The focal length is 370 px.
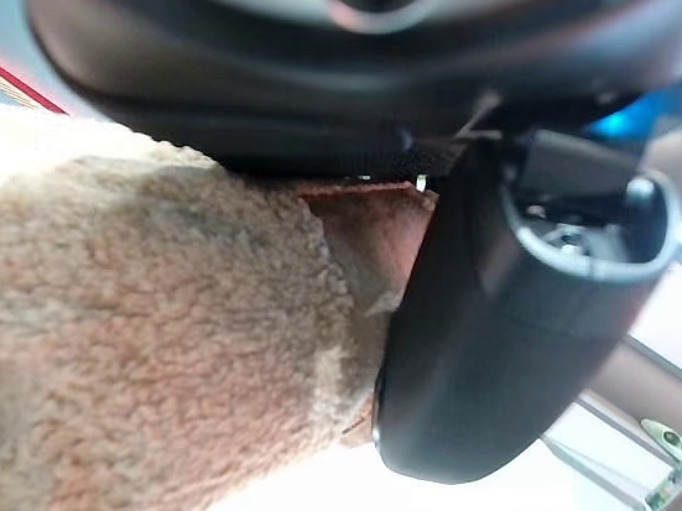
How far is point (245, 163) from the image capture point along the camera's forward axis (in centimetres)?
7.0

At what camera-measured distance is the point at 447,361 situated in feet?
0.210

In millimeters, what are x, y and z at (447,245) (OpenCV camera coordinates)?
(18, -2, 63)

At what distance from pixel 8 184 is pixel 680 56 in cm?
9.2

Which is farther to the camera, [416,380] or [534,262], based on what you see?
[416,380]

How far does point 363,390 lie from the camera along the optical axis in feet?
0.275

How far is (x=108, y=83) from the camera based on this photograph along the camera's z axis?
0.054m

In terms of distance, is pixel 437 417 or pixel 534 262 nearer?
pixel 534 262

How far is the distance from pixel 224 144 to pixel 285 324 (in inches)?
1.36

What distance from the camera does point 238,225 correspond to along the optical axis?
7.1 centimetres

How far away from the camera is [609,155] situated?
0.050 metres

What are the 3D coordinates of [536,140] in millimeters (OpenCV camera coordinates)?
(27, -16, 50)

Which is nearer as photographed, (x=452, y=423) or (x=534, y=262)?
(x=534, y=262)

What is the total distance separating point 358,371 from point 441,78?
0.061 metres

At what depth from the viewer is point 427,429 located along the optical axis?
7.4 cm

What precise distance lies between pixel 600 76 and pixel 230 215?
6.1cm

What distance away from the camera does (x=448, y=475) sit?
0.079 metres
